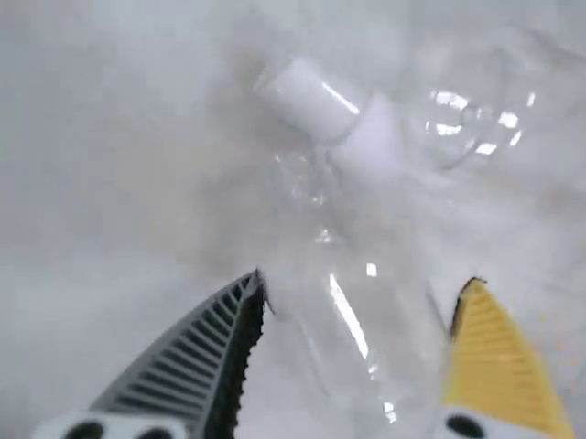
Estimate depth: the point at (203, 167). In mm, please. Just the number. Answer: 126
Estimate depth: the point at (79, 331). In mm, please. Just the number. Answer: 135
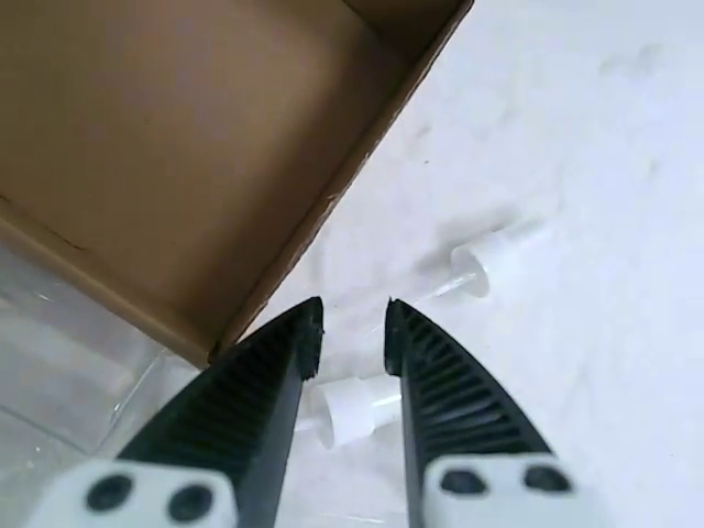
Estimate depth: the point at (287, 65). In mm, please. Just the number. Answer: 217
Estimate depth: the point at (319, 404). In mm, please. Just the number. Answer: 203
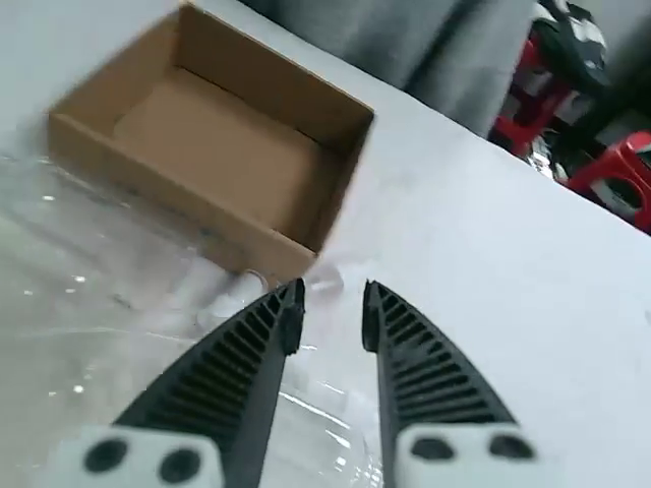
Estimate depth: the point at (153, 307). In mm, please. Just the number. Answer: 273
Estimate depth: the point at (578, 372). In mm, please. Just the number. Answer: 419
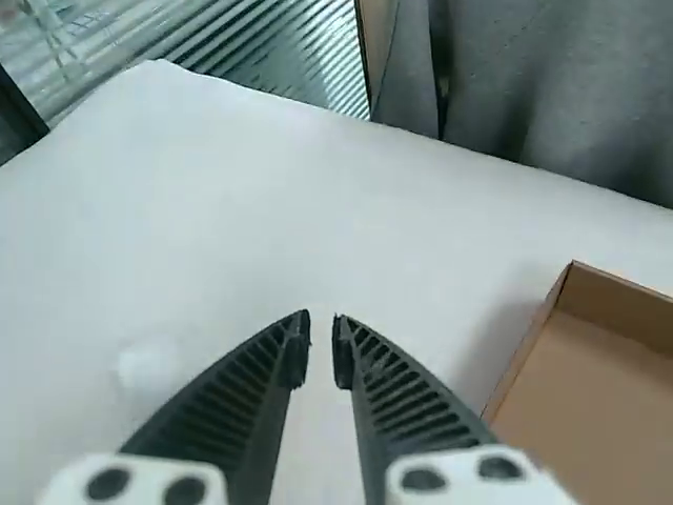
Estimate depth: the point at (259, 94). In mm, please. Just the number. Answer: 593
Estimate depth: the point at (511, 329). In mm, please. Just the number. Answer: 354
